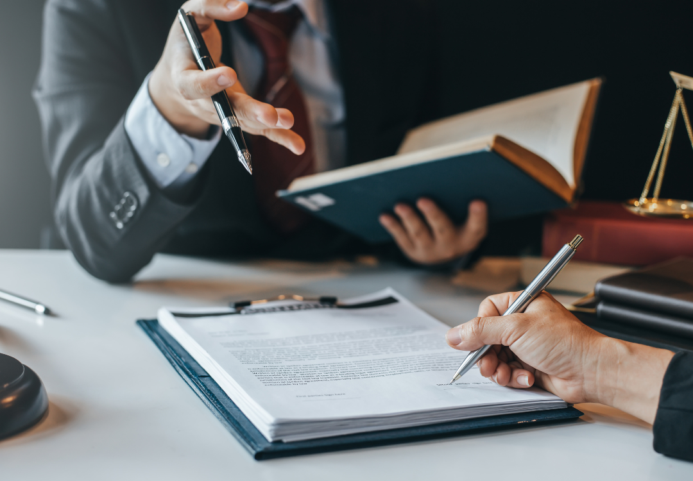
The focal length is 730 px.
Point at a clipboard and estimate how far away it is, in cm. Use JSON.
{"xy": [323, 444], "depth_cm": 42.5}
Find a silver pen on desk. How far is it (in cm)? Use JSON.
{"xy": [527, 297], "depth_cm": 48.9}
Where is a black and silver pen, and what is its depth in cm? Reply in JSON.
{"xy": [221, 95], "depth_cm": 53.8}
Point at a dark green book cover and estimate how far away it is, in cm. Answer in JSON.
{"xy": [433, 185], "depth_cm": 71.3}
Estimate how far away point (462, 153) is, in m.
0.60
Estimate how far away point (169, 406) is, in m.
0.48
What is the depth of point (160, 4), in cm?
88.9
